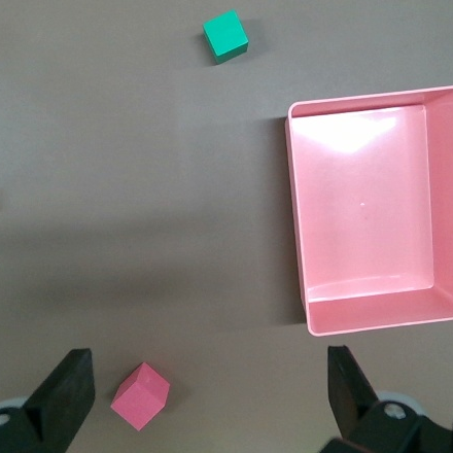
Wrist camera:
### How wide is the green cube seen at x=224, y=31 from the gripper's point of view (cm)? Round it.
Approx. 5cm

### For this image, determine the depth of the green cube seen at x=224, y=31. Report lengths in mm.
Approx. 543mm

